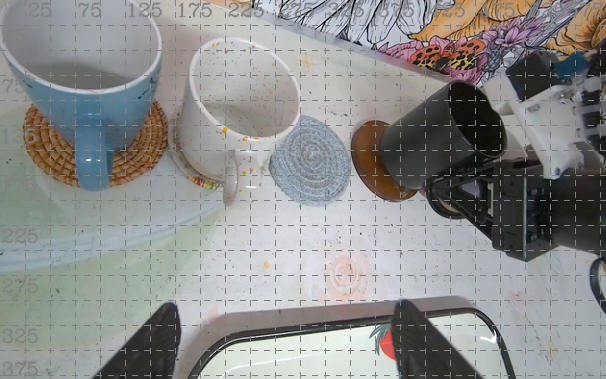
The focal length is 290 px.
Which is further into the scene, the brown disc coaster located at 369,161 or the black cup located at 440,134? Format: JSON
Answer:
{"estimate": "brown disc coaster"}
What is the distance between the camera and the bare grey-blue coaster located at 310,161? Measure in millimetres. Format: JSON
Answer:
{"estimate_mm": 339}
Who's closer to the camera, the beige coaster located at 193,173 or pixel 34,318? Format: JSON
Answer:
{"estimate": "pixel 34,318"}
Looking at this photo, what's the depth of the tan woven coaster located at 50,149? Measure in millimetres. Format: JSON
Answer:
{"estimate_mm": 222}
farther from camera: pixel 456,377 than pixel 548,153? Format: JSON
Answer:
{"estimate": false}
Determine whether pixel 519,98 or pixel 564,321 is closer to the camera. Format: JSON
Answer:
{"estimate": "pixel 519,98"}
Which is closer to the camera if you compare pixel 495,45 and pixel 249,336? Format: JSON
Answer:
{"estimate": "pixel 249,336"}
